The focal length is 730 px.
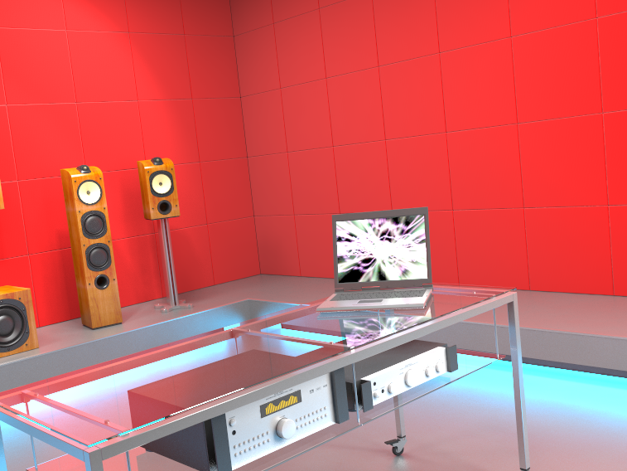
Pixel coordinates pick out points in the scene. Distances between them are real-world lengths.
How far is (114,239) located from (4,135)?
106 centimetres

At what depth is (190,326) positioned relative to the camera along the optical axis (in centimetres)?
481

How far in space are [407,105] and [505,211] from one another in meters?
0.98

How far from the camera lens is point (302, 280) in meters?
5.72

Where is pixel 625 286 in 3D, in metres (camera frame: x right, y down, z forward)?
(1.69, 0.28, 4.09)

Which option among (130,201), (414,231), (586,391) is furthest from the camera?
(130,201)

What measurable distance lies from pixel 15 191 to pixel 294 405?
3.62 metres

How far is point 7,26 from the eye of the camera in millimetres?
4743

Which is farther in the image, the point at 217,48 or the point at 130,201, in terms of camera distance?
the point at 217,48

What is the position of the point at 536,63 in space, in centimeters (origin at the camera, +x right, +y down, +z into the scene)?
(126, -98, 426)

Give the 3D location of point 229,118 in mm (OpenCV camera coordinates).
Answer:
(-698, -967, 6039)

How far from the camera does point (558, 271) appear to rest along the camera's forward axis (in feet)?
14.3

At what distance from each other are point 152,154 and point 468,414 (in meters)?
3.27

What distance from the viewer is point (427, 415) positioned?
3277 mm

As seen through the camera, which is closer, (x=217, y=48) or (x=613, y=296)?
(x=613, y=296)

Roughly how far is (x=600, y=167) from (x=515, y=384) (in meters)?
2.04

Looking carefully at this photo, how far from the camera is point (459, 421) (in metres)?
3.18

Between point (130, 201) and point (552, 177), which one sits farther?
point (130, 201)

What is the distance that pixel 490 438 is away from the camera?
2.97m

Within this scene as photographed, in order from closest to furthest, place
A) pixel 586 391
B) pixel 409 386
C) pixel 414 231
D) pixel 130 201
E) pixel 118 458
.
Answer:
pixel 118 458
pixel 409 386
pixel 414 231
pixel 586 391
pixel 130 201

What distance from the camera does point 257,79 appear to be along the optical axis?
595 centimetres

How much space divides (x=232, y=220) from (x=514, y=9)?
2793 millimetres

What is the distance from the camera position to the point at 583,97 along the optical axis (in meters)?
4.10
